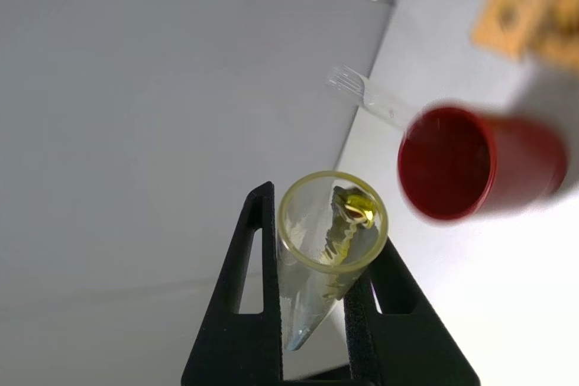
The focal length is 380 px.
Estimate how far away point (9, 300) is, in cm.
47.7
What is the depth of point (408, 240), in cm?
41.6
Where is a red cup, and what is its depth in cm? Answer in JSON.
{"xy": [481, 160], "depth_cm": 31.8}
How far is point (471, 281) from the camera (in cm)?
34.9
